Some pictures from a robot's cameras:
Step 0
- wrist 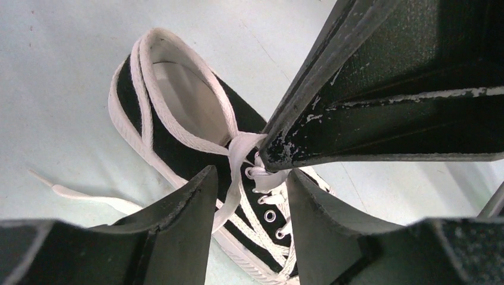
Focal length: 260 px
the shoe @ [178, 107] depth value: 174 millimetres.
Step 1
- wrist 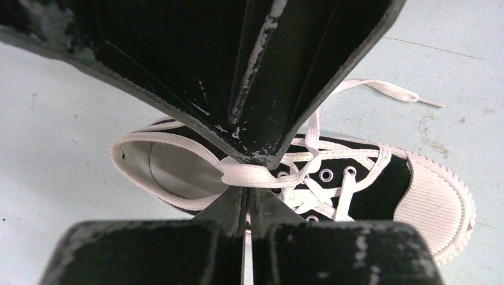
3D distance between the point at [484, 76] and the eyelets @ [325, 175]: 146 millimetres.
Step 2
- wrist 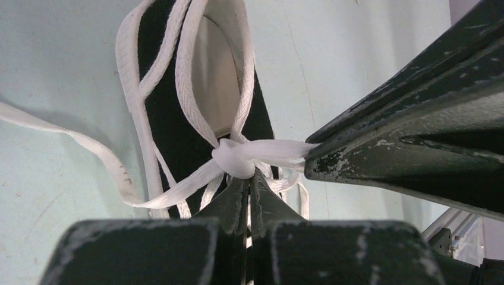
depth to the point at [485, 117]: 72 millimetres.
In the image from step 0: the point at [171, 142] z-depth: 156 millimetres.
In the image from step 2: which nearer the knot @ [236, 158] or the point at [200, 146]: The knot @ [236, 158].
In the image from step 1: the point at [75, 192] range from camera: 283 millimetres.
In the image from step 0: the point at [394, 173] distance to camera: 309 millimetres.
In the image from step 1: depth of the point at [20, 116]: 312 millimetres.
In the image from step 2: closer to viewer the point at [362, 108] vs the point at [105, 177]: The point at [362, 108].
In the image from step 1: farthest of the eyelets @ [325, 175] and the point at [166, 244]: The eyelets @ [325, 175].
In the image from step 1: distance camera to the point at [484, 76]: 189 millimetres.
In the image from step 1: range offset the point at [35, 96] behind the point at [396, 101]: 103 millimetres.
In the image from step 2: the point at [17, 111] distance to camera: 140 millimetres.
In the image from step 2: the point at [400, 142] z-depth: 81 millimetres.
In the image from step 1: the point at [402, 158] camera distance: 167 millimetres.
